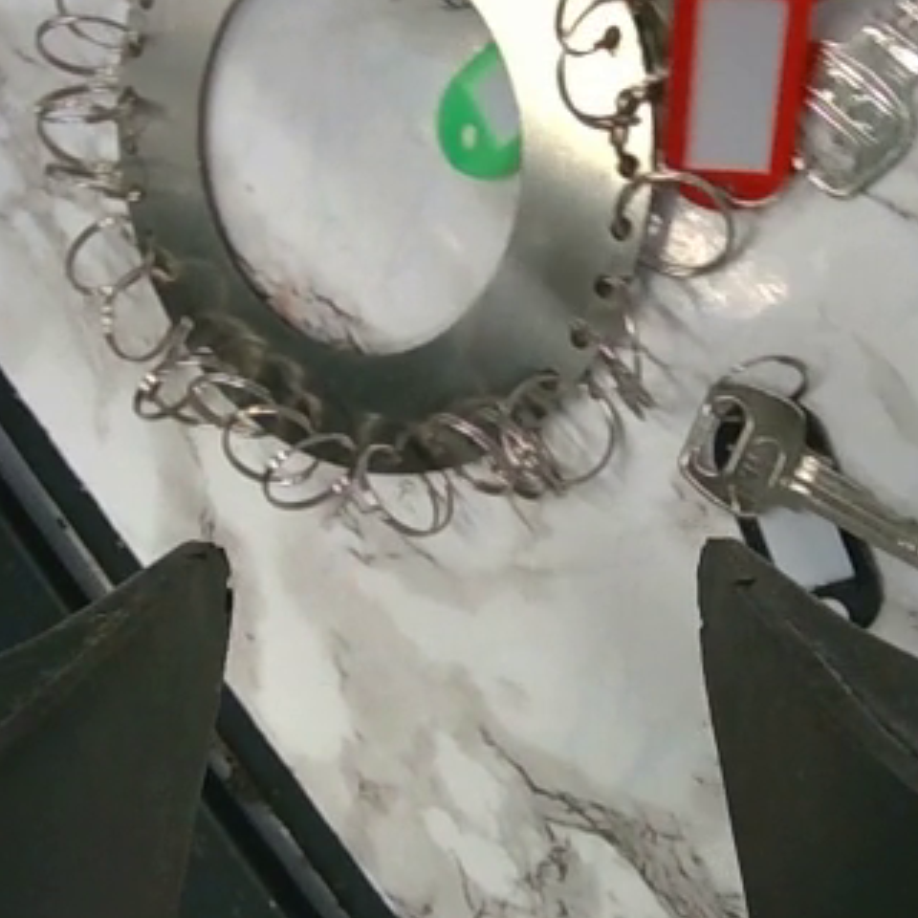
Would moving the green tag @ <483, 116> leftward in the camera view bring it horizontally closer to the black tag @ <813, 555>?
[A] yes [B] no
[B]
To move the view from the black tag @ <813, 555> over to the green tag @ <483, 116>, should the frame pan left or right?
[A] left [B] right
[A]
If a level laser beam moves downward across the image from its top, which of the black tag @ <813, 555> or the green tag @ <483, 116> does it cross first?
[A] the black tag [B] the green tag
[B]
